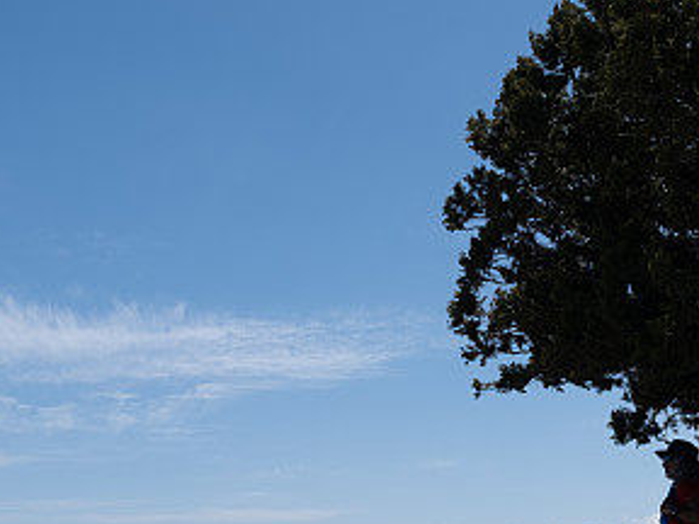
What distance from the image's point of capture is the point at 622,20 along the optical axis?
15985 millimetres

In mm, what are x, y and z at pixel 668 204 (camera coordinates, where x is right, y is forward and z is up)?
(5194, 15917, 947)

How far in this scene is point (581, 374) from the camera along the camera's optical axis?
59.8ft

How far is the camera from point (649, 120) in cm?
1555

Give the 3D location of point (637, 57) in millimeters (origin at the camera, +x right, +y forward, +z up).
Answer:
(4460, 15301, 3184)

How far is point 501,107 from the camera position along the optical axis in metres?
20.4

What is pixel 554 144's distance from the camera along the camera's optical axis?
1822 centimetres

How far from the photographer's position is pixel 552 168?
18808 mm

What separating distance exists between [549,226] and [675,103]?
484 cm

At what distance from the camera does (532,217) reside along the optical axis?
19814 mm

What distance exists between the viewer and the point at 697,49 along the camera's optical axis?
15033 mm

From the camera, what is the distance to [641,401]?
1755 cm

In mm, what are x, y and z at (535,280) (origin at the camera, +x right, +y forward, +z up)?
(3391, 18087, -321)

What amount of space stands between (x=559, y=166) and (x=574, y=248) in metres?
1.71

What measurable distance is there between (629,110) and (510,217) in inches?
183
